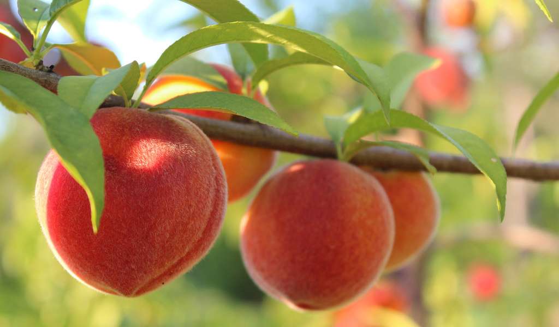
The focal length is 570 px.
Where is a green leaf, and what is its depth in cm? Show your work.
Location: (277, 38)
Edge pixels: (175, 42), (385, 73)
Apparent size = sqrt((385 - 175)**2 + (73 - 42)**2) = 212 px
Physical size ~ 8.4 cm
Depth = focal length * physical size / apparent size = 570 * 8.4 / 212 = 22.6 cm
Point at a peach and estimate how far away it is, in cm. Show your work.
Location: (136, 204)
Edge pixels: (67, 270), (206, 137)
Apparent size = sqrt((206 - 67)**2 + (270 - 137)**2) = 192 px
Physical size ~ 7.6 cm
Depth = focal length * physical size / apparent size = 570 * 7.6 / 192 = 22.6 cm
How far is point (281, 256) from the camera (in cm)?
31.8
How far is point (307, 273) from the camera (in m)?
0.313
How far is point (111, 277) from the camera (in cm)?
22.9
